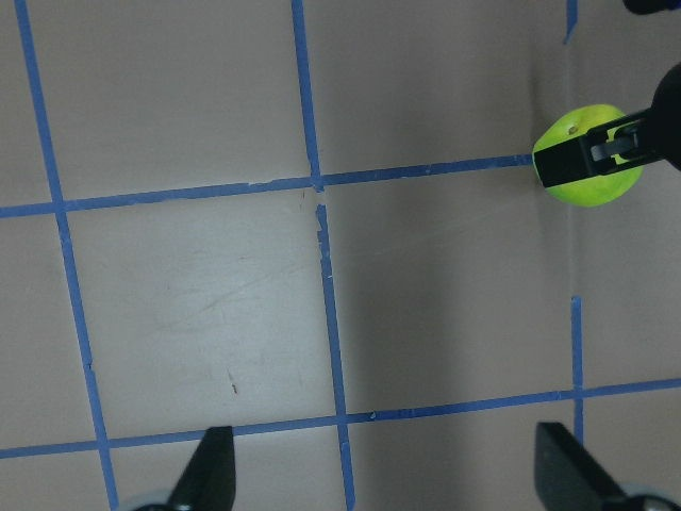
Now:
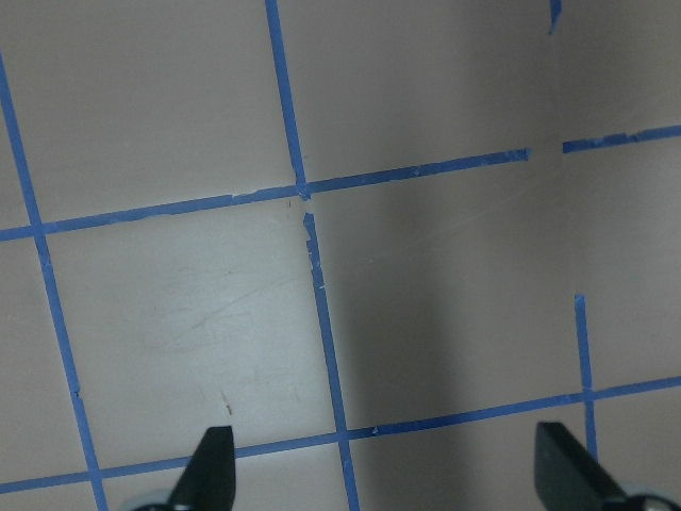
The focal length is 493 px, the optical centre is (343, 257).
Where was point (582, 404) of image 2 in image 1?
[572, 400]
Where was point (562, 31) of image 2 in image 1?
[576, 42]
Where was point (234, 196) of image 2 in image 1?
[250, 184]
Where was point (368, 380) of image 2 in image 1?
[369, 368]
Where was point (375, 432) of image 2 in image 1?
[373, 417]
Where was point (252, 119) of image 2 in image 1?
[272, 111]
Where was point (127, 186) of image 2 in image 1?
[147, 169]
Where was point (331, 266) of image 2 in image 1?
[340, 257]
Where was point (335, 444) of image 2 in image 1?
[334, 427]
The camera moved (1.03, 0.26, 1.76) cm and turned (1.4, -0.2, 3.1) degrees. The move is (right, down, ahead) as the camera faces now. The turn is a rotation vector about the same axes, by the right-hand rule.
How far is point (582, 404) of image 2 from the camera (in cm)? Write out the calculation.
Same point in image 1: (572, 400)
Lens distortion: small
With the camera's turn undone = (572, 400) rotated by (-1.4, 0.2, -3.1) degrees = (584, 401)
Disparity in y = 401 - 404 = -3 px, too small to triangulate
Depth ≈ 47.9 cm
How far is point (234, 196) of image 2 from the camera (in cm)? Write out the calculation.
Same point in image 1: (250, 184)
Lens distortion: small
With the camera's turn undone = (250, 184) rotated by (-1.4, 0.2, -3.1) degrees = (249, 201)
Disparity in x = 249 - 234 = 15 px
Pixels from centre = 249 - 343 = -94 px
Depth = (focal length × move right - pixels from centre × move ahead) / disparity = (493 × 1.03 - (-94) × 1.76) / 15 = (507.79 - (-165.44)) / 15 = 673.23 / 15 = 44.9 cm
